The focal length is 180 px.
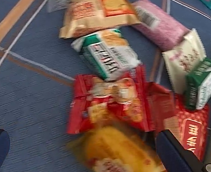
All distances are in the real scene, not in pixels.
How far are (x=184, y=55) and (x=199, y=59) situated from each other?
0.133 feet

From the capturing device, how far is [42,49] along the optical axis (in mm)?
217

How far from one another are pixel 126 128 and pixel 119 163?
1.50 inches

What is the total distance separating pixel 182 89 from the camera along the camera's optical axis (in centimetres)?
22.0

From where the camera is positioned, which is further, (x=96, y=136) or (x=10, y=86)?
(x=10, y=86)

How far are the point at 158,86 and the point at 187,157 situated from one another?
3.60 inches

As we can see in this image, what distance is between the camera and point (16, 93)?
189mm

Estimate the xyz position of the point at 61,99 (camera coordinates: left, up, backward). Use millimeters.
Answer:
(50, -15, -197)

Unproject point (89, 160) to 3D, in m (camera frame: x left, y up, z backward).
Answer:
(0.013, -0.065, -0.145)

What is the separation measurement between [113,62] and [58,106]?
79 mm

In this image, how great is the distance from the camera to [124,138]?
6.08 inches

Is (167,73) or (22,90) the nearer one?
(22,90)

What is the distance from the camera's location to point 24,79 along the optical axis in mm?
197

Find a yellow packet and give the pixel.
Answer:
[120,167]

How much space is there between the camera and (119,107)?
163 millimetres

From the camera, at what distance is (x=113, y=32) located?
222mm

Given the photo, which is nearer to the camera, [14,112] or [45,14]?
[14,112]

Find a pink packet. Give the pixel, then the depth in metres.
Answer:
(159,22), 0.229 metres

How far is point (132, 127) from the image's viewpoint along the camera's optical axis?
0.164m
